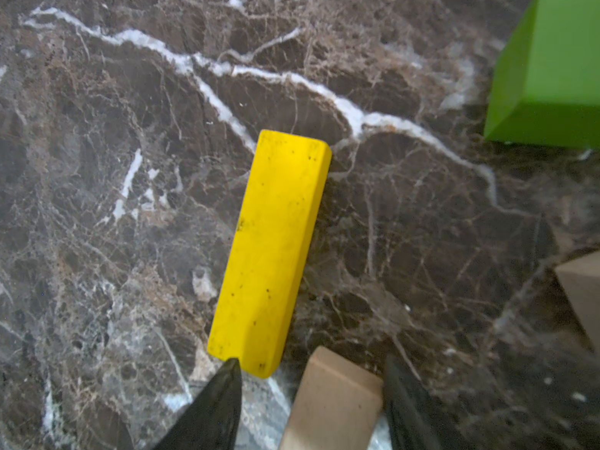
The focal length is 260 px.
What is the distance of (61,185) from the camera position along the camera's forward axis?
0.546 ft

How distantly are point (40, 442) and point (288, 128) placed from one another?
22.4 cm

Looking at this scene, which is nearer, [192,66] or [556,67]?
[556,67]

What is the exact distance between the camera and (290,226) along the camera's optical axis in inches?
3.98

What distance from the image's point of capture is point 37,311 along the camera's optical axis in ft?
0.55

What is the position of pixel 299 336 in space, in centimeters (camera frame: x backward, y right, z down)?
(-11.3, 0.0, 4.5)

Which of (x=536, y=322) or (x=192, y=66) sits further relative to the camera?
(x=192, y=66)

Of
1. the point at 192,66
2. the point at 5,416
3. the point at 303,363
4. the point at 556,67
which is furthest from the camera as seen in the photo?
the point at 5,416

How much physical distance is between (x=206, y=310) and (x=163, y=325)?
0.03 metres

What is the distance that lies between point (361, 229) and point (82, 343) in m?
0.17

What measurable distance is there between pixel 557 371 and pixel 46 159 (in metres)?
0.28

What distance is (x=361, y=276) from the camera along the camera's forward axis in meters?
0.11

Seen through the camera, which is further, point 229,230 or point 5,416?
point 5,416

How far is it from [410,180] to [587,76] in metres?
0.05

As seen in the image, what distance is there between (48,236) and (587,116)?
25.8cm

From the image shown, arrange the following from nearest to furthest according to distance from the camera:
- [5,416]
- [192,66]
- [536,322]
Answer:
[536,322], [192,66], [5,416]

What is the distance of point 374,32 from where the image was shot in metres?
0.11

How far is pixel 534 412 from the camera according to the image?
85mm

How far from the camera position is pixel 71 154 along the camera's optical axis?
16.5 centimetres

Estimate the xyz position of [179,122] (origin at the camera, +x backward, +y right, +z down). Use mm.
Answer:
(-140, -64, -51)

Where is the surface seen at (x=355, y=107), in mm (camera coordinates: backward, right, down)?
(-110, 24, -47)

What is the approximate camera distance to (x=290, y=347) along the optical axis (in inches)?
4.49

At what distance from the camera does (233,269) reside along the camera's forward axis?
10.8cm
